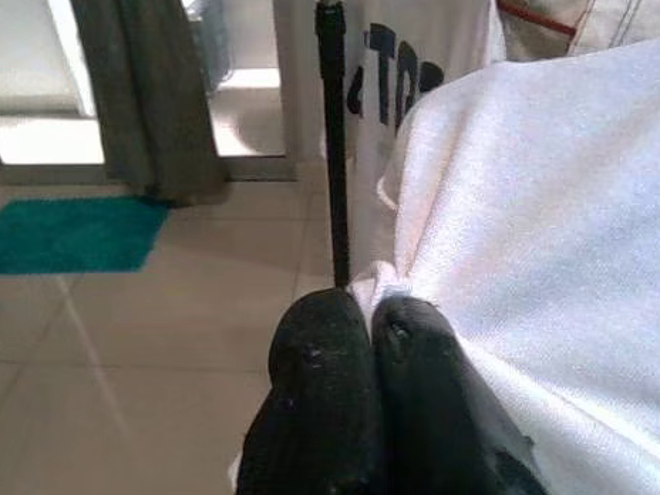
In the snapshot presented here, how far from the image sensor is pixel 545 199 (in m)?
0.111

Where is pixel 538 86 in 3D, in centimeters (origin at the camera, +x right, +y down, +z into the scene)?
(4.7, -3.6, 13.1)

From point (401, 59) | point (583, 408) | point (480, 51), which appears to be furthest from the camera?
point (401, 59)

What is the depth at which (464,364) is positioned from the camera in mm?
70

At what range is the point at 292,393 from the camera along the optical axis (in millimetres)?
66

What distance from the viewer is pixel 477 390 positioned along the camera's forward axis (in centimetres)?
6.6

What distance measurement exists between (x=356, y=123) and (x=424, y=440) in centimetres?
66.8

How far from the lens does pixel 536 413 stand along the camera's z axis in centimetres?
8.9

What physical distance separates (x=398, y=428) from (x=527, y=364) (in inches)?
1.65

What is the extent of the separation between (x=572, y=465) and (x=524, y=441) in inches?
1.18

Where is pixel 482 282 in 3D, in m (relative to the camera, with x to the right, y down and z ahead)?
(0.027, 0.006, 0.102)

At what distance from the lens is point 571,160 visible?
11.3 cm

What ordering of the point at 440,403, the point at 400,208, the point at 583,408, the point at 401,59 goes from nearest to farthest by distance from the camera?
the point at 440,403
the point at 583,408
the point at 400,208
the point at 401,59

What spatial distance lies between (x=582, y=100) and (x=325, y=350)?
0.088m

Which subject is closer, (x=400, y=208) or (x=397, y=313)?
(x=397, y=313)

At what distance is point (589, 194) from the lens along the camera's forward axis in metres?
0.109

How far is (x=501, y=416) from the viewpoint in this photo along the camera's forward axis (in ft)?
0.212

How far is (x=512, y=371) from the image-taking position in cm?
9.4

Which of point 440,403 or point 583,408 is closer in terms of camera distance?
point 440,403

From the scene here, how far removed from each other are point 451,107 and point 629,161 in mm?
45

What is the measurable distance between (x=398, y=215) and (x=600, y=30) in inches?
16.48

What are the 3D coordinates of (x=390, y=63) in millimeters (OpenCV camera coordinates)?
(63, -193, 617)

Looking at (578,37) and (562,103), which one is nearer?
(562,103)
